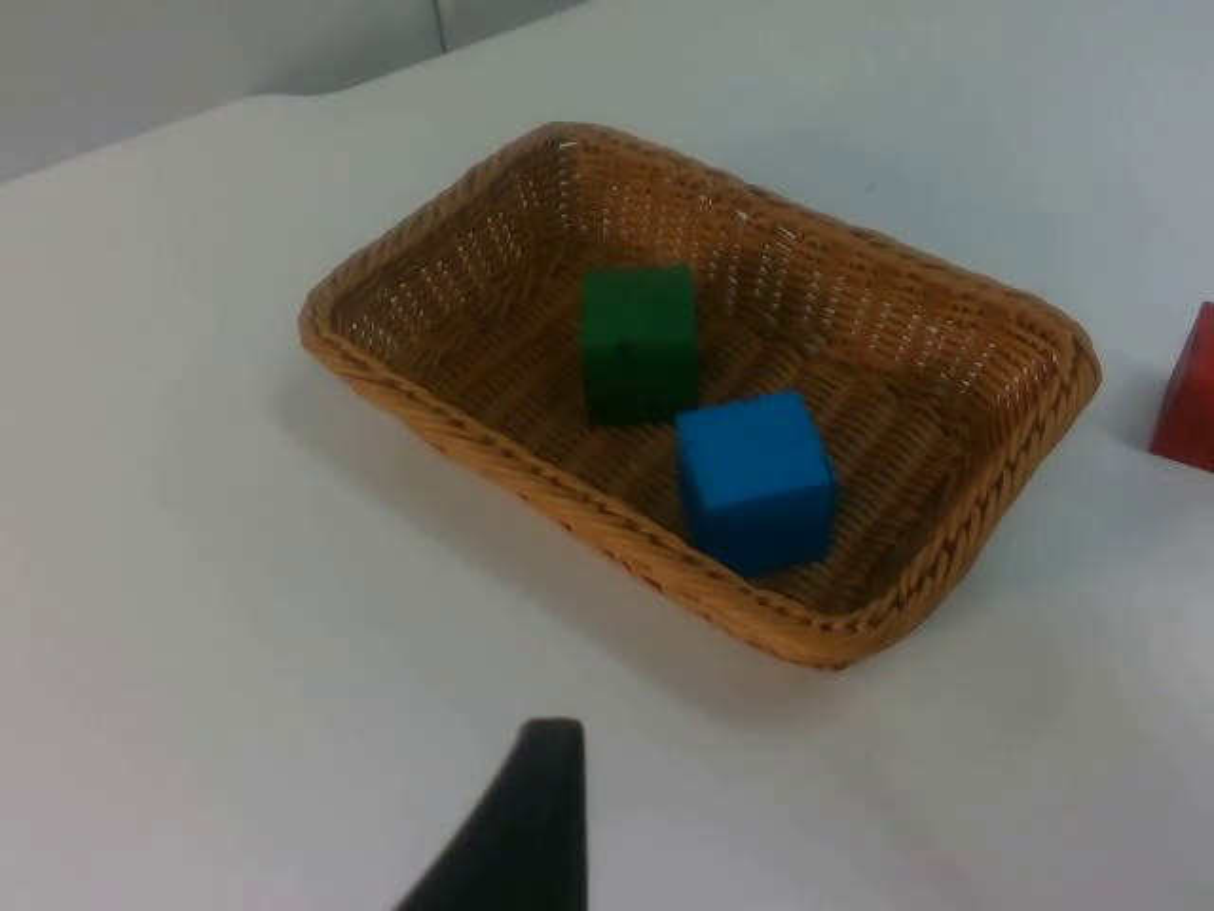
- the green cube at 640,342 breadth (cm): 5
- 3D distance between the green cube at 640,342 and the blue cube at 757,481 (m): 0.09
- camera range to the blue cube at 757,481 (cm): 43
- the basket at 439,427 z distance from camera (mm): 455
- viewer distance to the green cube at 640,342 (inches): 19
